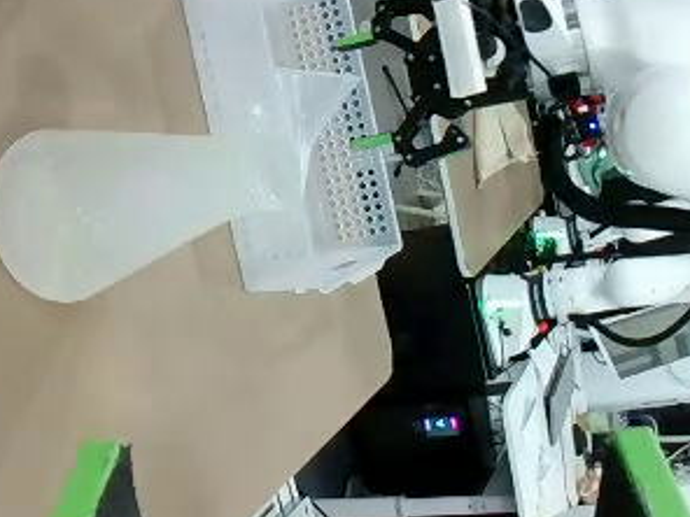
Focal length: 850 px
[INFO] which farther the surface at 369,343 or the surface at 162,371: the surface at 369,343
[INFO] shallower of the surface at 341,357 and the surface at 52,71: the surface at 52,71
[INFO] camera range to the surface at 437,338: 193.9 cm
[INFO] range to the surface at 117,210: 52.3 cm
[INFO] the surface at 171,418 distance to camera: 57.9 cm
